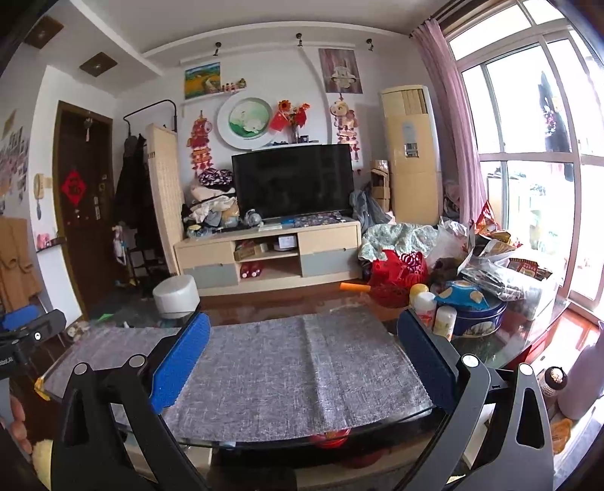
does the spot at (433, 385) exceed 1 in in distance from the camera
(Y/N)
Y.
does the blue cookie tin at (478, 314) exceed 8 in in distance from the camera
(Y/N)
Y.
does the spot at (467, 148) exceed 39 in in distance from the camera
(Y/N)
Y.
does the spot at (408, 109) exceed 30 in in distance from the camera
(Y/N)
Y.
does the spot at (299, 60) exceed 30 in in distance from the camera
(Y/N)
Y.
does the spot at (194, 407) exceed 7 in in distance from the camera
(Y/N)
Y.
